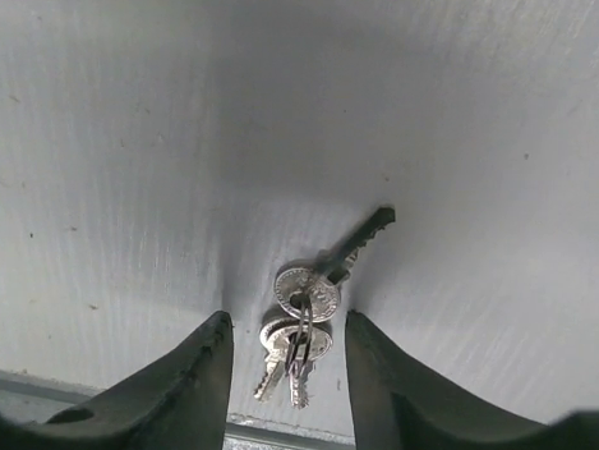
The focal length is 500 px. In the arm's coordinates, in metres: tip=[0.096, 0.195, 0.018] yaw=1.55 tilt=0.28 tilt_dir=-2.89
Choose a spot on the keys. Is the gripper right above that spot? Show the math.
Keys: pixel (303, 299)
Going straight down, the gripper lands at: (290, 319)
Offset right in the picture ≈ 0.004 m
Offset up in the picture ≈ 0.008 m
Picture right, in the arm's axes = (cos(yaw), sin(yaw)) = (cos(1.55), sin(1.55)) = (0.021, 1.000)
Picture up, in the arm's axes = (-sin(yaw), cos(yaw)) = (-1.000, 0.021)
Move = offset right · picture right + offset up · picture up = 0.004 · (0.021, 1.000) + 0.008 · (-1.000, 0.021) = (-0.008, 0.004) m
Goal = tip + move = (0.096, 0.195) + (-0.008, 0.004) = (0.088, 0.199) m
Distance to move = √((-0.008)² + 0.004²) = 0.009 m
Lined up (within 0.02 m)? 0.009 < 0.02, so yes
